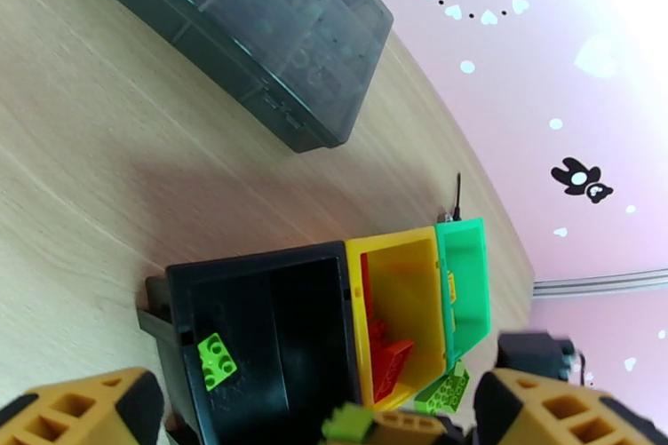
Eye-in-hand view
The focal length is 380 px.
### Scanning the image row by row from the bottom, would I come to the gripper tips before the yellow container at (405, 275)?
Yes.

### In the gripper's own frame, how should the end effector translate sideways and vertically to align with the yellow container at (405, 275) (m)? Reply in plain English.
The alignment correction needed for the yellow container at (405, 275) in the gripper frame is 0.082 m right and 0.125 m down.

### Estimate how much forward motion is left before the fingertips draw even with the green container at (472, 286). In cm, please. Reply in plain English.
Only counting the approach direction, the green container at (472, 286) is forward of the fingertip plane by 26.6 cm.

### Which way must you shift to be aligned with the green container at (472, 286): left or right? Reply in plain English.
Relative to my fingers, the green container at (472, 286) is on my right.

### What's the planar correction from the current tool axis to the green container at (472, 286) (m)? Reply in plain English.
To line the gripper up with the green container at (472, 286) in its own frame, it should move 0.185 m right and 0.184 m down.

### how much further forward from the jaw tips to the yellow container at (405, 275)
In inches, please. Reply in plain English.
The remaining forward travel before the fingers are even with the yellow container at (405, 275) is 8.5 in.

